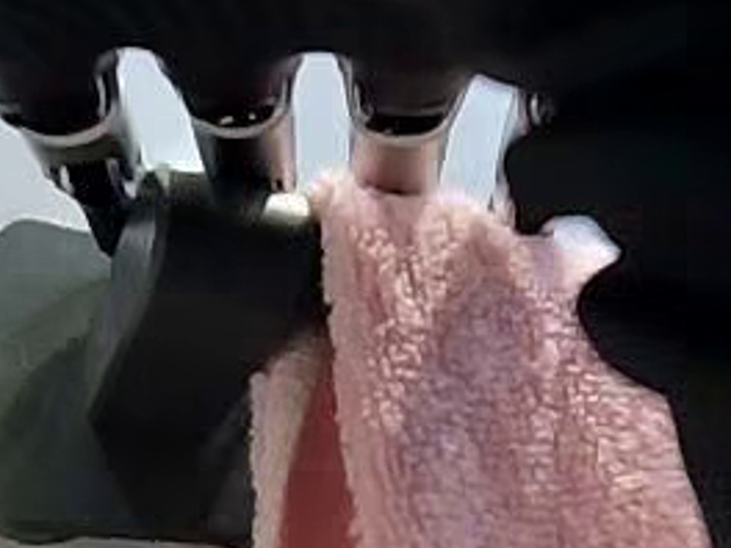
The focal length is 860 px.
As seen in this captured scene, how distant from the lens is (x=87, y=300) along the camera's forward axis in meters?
0.215

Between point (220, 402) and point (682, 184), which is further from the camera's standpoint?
point (220, 402)

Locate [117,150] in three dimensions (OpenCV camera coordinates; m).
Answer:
(-0.041, -0.020, 0.152)

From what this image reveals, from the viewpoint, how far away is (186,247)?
150 millimetres

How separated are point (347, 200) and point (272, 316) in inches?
0.97

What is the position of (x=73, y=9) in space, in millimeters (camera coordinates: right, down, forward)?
(-28, -25, 92)

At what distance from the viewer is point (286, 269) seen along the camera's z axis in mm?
154

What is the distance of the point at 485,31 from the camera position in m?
0.067

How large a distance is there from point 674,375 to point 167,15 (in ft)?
0.188

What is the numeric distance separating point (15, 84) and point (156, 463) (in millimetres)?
103

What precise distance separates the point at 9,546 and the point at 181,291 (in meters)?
0.078

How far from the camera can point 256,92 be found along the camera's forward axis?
133 mm

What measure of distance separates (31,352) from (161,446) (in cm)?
3.8

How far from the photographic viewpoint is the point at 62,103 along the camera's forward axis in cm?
12.6

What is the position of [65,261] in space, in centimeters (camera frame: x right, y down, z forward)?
(-7.4, -0.2, 21.9)

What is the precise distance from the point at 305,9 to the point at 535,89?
27mm

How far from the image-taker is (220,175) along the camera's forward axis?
153 mm

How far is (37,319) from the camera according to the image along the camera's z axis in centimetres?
20.8

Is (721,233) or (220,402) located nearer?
(721,233)

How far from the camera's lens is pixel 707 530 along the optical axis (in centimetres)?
7.0

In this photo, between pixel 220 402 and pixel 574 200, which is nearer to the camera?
pixel 574 200
